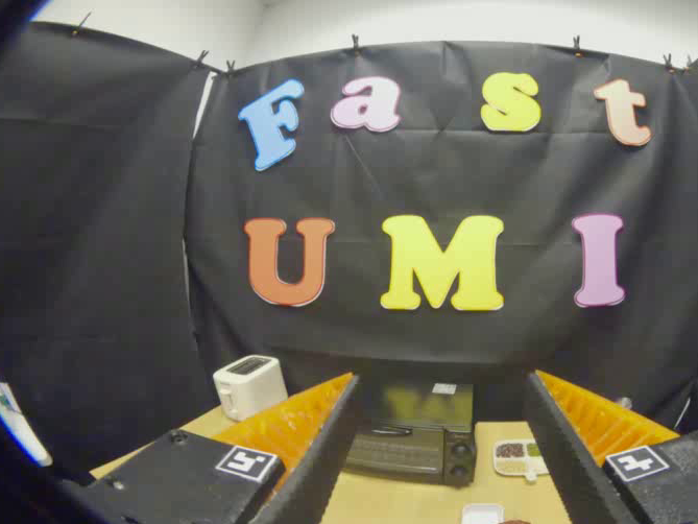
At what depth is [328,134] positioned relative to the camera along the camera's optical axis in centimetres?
104.7

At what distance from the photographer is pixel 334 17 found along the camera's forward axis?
1125 millimetres

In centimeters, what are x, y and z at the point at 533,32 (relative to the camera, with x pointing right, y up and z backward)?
(58.8, 97.4, -80.2)

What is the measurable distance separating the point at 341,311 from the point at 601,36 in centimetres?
149.3

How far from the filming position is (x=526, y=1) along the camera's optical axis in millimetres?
809

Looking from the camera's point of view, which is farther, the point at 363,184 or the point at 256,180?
the point at 256,180

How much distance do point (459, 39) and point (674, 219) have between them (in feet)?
3.386

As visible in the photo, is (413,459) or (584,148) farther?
(584,148)

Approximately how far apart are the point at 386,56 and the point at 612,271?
1.115m

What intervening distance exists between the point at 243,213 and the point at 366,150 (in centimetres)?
49.3

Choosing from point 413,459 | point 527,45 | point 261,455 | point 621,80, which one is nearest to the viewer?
point 261,455

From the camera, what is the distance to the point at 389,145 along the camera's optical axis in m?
0.974

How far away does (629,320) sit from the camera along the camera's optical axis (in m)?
0.691

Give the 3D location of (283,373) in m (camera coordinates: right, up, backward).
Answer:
(-0.240, -0.416, -1.054)

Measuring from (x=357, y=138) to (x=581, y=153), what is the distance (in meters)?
0.698

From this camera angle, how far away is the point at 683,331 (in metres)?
0.595

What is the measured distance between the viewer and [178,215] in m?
1.156

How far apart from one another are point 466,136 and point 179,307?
119.6cm

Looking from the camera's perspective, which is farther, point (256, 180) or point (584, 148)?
point (256, 180)

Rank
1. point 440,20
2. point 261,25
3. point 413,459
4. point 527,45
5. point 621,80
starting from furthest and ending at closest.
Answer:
point 261,25, point 440,20, point 527,45, point 621,80, point 413,459

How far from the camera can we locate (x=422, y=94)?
0.939 m

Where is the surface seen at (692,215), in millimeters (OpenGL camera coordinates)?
(991, 152, -588)

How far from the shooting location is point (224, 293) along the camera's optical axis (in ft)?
3.697
